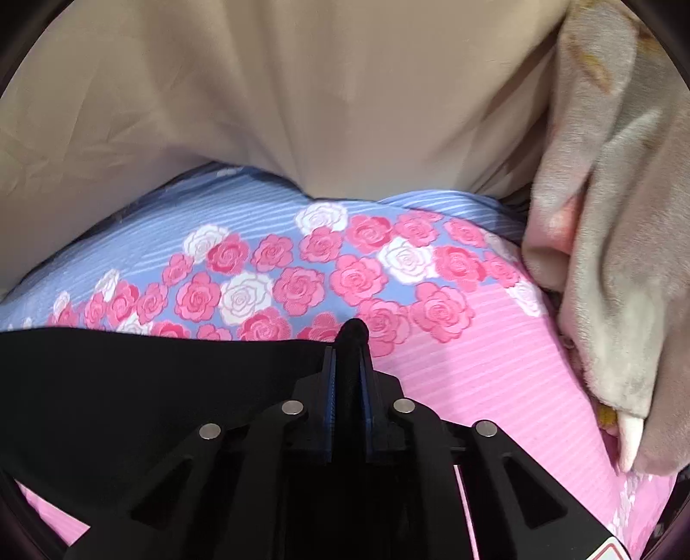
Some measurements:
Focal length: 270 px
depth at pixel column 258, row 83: 5.1 inches.
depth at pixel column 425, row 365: 4.6 inches.
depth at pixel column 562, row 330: 4.8 inches.
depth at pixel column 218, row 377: 3.8 inches.
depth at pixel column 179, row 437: 3.1 inches.
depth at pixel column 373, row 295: 5.6 inches.
